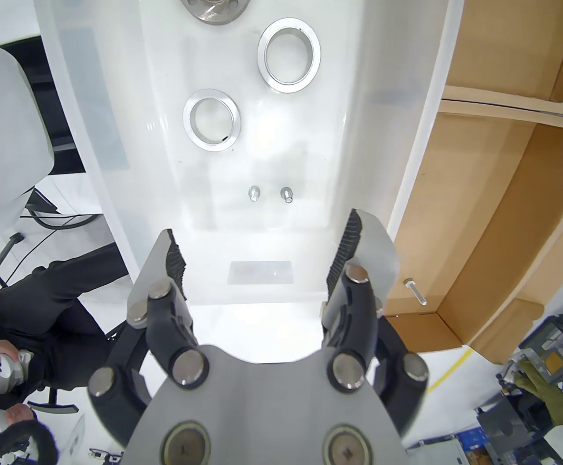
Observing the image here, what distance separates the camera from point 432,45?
0.099 metres

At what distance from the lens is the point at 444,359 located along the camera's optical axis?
6.323ft

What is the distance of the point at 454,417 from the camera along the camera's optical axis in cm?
301.4

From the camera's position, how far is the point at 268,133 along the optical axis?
7.88 inches

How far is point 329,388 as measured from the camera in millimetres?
54

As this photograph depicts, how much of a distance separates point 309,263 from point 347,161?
0.359 feet

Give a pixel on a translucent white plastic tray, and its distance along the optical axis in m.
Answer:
[387,110], 0.145 m

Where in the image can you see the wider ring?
[287, 87]

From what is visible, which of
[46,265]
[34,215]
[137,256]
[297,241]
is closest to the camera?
[137,256]

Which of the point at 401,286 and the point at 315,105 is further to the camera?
the point at 401,286

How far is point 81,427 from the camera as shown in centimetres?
232.3

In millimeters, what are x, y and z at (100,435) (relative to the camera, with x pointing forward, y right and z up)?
(2430, -2197, -2720)

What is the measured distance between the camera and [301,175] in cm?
22.1

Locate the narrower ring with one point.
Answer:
(212,147)

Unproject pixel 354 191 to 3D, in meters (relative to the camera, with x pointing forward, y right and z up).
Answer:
(0.208, 0.082, 0.032)

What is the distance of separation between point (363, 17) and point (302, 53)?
0.054 m

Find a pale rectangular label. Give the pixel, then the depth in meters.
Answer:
[261, 273], 0.200 meters

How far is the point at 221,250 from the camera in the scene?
0.885 feet

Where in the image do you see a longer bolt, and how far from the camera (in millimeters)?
(415, 291), 290 millimeters

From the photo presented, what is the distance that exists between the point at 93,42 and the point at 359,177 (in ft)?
0.692

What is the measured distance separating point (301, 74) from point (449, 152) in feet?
0.575

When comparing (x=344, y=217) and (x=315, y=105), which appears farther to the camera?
(x=344, y=217)
